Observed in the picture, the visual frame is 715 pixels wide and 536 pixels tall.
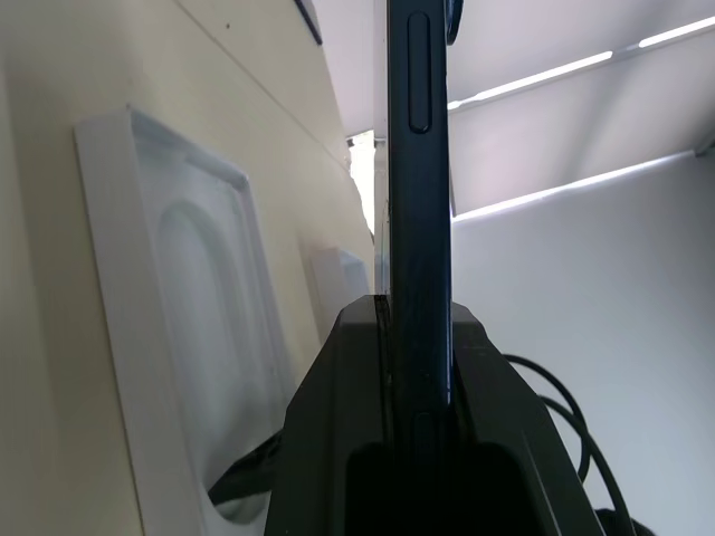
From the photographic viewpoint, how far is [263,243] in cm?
27.8

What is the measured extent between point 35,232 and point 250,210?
0.16 m

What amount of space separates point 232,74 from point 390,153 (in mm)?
318

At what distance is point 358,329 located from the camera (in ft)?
0.25

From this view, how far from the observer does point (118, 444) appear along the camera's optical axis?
0.14m

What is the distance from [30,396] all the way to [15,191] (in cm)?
6.1

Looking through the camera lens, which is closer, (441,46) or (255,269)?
(441,46)

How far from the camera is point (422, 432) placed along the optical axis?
0.06 metres

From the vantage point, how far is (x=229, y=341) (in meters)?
0.23

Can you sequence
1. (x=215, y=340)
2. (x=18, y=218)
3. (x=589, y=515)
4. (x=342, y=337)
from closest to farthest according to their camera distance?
(x=589, y=515), (x=342, y=337), (x=18, y=218), (x=215, y=340)

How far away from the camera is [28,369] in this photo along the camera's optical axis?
0.390 ft

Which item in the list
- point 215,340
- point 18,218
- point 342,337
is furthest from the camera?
point 215,340

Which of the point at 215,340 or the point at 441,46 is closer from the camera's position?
the point at 441,46

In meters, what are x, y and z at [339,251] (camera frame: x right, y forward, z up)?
(-0.019, 0.429, 0.018)

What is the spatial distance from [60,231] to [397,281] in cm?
13.0

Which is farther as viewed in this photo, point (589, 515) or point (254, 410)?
point (254, 410)

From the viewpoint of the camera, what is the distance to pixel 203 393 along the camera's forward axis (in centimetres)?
18.9

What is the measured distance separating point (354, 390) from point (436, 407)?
0.038ft

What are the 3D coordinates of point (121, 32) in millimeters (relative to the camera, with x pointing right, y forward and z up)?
(-114, 208, 114)

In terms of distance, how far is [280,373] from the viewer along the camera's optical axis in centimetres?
26.0

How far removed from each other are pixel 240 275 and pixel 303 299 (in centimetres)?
11.0

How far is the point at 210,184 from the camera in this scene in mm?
247

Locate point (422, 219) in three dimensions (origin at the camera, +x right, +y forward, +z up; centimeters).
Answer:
(0.9, 6.3, 0.7)
